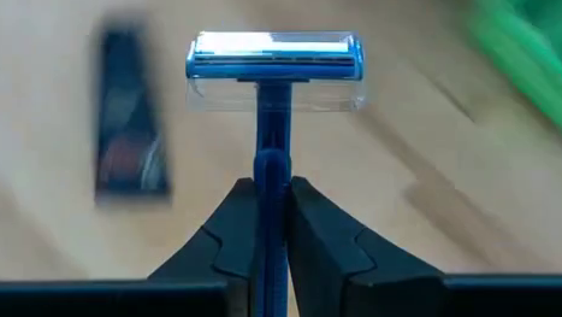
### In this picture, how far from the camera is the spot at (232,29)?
22.8 centimeters.

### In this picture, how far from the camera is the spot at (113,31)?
22.4 centimeters.

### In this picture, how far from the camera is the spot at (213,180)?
23.3 centimeters.

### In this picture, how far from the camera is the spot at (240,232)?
7.4 centimeters.

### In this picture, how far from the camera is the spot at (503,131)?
23.8 centimeters.

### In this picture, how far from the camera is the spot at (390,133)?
23.6 centimeters.

